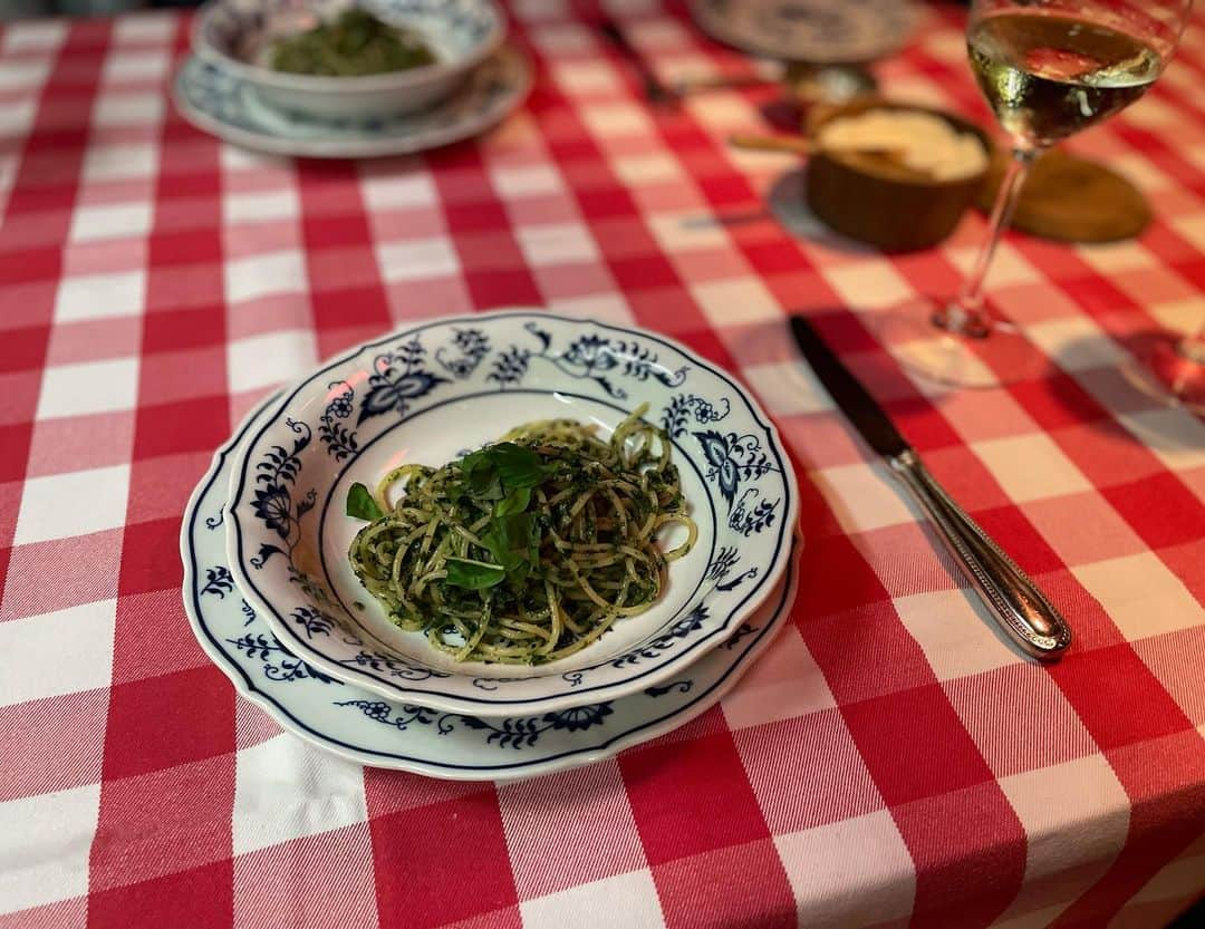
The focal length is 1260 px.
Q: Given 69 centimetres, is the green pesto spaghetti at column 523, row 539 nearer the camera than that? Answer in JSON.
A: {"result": true}
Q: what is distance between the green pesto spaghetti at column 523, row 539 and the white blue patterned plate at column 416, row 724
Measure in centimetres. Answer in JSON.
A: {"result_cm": 8.2}
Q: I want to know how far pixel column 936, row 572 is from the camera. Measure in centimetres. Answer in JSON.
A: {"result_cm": 55.7}
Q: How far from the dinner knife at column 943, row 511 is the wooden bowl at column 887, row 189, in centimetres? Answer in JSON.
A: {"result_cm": 24.8}
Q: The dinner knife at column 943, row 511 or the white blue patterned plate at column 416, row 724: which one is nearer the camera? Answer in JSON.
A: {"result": "white blue patterned plate"}
